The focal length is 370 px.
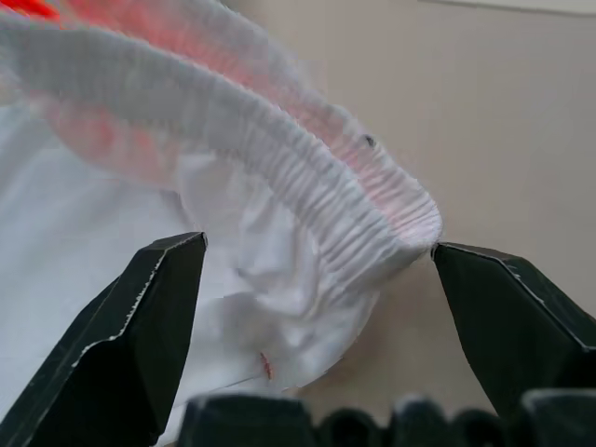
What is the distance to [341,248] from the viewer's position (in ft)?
0.299

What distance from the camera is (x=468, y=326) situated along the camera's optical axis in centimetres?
8.4

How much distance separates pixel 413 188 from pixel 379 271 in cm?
2.4

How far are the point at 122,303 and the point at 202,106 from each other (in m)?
0.058

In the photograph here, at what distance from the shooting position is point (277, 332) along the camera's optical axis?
106mm

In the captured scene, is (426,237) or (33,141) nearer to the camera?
(426,237)

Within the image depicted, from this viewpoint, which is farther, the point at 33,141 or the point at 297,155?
the point at 33,141

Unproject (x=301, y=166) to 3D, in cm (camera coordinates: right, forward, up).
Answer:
(0.2, 9.4, 1.4)

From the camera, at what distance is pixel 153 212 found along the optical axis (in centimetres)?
13.9

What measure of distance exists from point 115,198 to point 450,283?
0.438 feet

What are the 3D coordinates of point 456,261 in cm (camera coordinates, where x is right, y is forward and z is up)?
(3.9, 8.9, -0.9)

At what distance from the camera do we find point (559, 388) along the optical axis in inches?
2.37

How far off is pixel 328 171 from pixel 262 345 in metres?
0.056

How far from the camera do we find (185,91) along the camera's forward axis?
98 millimetres

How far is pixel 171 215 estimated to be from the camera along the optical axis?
131 mm

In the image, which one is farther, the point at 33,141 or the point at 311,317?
the point at 33,141

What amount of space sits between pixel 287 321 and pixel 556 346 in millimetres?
63

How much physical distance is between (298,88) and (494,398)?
0.288ft

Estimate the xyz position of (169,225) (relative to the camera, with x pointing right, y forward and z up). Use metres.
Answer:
(-0.045, 0.131, -0.001)

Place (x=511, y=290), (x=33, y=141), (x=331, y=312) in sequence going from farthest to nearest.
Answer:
(x=33, y=141) > (x=331, y=312) > (x=511, y=290)

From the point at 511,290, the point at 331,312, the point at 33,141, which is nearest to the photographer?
the point at 511,290

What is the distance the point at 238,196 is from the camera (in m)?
0.108

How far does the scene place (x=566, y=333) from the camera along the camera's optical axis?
59mm
